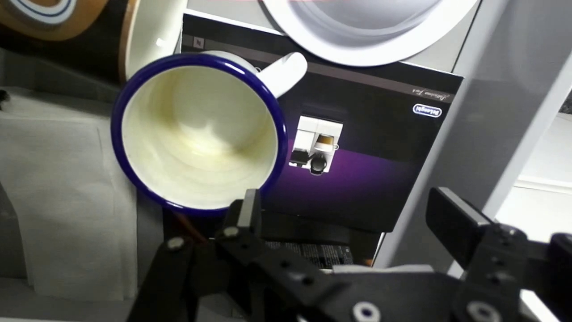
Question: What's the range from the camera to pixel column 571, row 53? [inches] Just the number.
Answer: 6.7

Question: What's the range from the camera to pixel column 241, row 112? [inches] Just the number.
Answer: 9.3

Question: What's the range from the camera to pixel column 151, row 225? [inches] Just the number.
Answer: 11.1

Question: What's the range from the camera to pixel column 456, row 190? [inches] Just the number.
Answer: 9.4

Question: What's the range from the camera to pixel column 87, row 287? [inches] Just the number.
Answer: 11.6

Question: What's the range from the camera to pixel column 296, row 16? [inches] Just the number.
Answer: 8.2

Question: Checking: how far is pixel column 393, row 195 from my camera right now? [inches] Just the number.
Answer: 10.8

